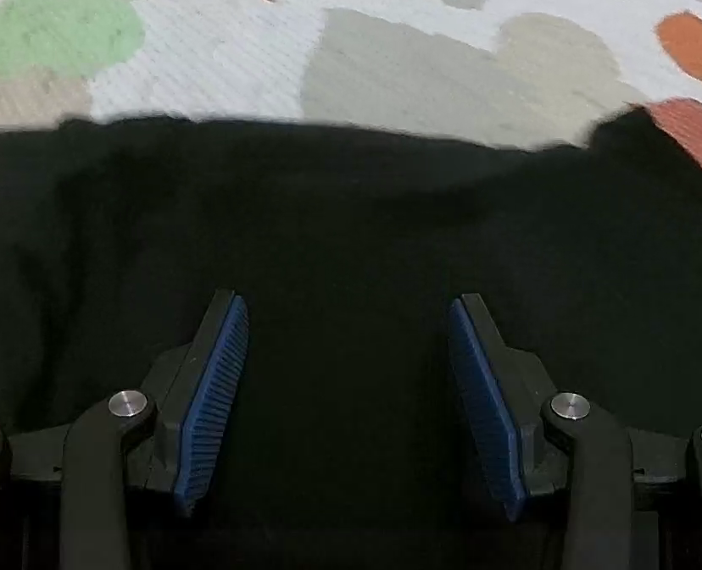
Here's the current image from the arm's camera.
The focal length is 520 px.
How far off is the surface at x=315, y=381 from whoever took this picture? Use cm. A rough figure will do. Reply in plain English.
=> The surface at x=315, y=381 sits 13 cm from the camera.
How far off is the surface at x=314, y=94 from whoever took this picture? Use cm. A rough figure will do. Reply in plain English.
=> The surface at x=314, y=94 sits 20 cm from the camera.
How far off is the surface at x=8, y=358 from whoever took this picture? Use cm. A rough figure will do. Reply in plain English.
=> The surface at x=8, y=358 sits 10 cm from the camera.
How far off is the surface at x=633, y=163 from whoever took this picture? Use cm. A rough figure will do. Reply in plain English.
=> The surface at x=633, y=163 sits 20 cm from the camera.
